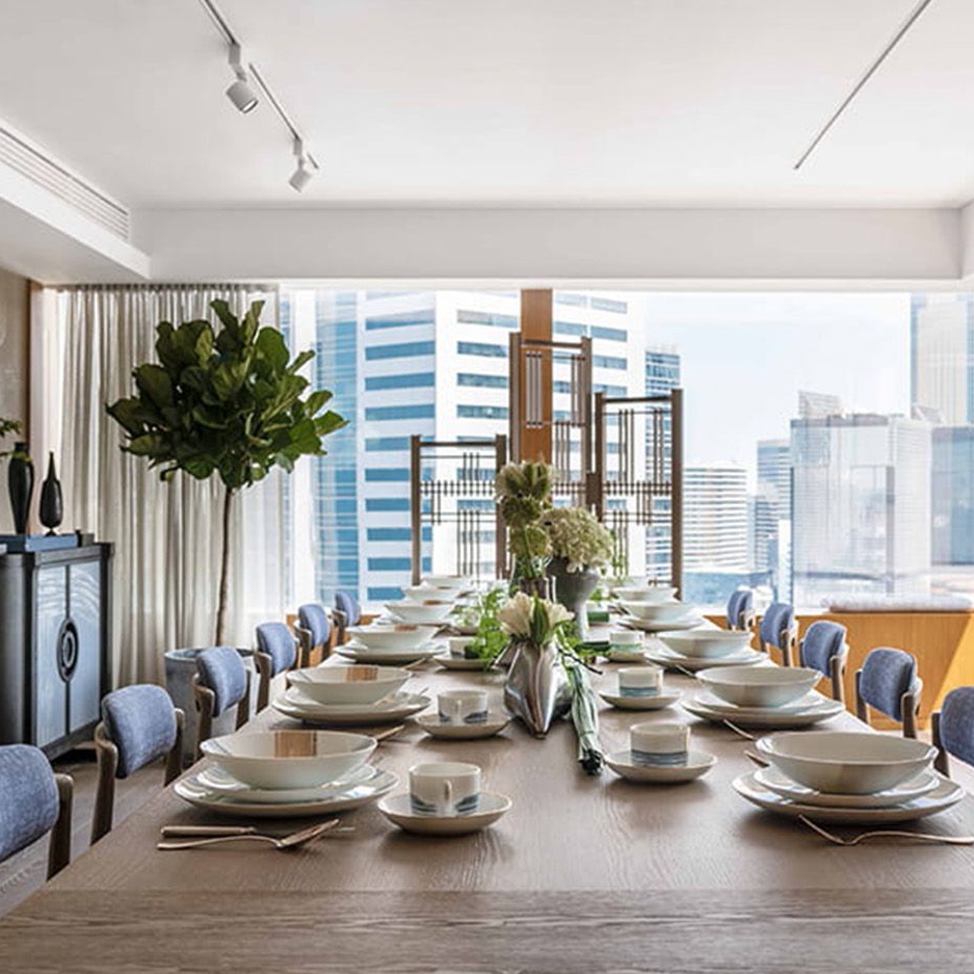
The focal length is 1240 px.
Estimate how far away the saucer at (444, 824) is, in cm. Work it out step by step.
Endpoints: (378, 810), (512, 807)
Real span ≈ 18.4 cm
Apparent span = sqrt((512 - 378)^2 + (810 - 807)^2) = 134 px
Distance = focal length * real span / apparent span = 1240 * 18.4 / 134 = 170.3 cm
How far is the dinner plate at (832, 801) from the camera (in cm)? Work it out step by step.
Endpoints: (752, 780), (940, 786)
Real span ≈ 27.6 cm
Apparent span = sqrt((940 - 752)^2 + (786 - 780)^2) = 188 px
Distance = focal length * real span / apparent span = 1240 * 27.6 / 188 = 182.0 cm
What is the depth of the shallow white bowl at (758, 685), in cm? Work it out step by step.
Endpoints: (697, 680), (820, 680)
Real span ≈ 25.2 cm
Apparent span = 820 - 697 = 123 px
Distance = focal length * real span / apparent span = 1240 * 25.2 / 123 = 254.0 cm
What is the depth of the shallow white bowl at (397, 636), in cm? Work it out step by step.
Endpoints: (346, 633), (436, 633)
Real span ≈ 24.8 cm
Apparent span = 436 - 346 = 90 px
Distance = focal length * real span / apparent span = 1240 * 24.8 / 90 = 341.7 cm
